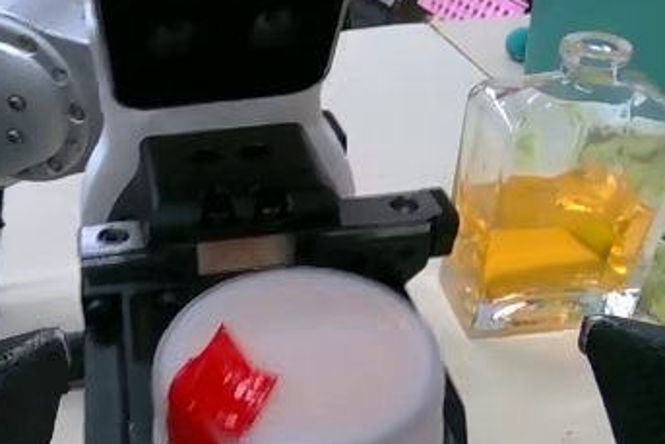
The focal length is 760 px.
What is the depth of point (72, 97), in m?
0.24
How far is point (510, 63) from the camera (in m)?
0.65
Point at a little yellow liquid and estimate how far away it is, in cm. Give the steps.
Pixel: (545, 241)
Edges: (444, 266), (647, 235)
Apparent size = sqrt((647 - 444)**2 + (266 - 235)**2) = 205 px
Actual size ~ 9.7 cm
Distance = focal length * actual size / apparent size = 760 * 9.7 / 205 = 36.0 cm
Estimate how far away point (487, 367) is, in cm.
37.1
